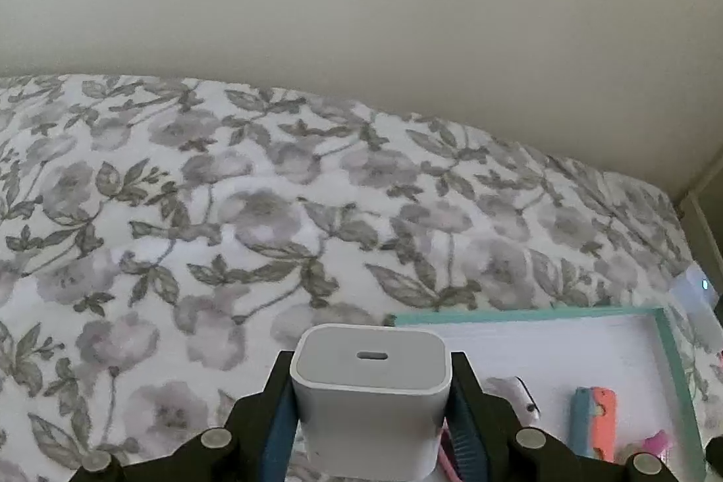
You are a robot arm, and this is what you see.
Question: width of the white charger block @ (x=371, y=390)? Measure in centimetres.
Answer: Approx. 3.9 centimetres.

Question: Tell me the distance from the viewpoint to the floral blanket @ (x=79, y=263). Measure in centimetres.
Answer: Approx. 26.6 centimetres.

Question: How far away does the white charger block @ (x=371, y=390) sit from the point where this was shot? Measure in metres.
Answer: Approx. 0.098 metres.

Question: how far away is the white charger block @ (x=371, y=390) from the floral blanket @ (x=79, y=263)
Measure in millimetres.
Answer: Approx. 289 millimetres.

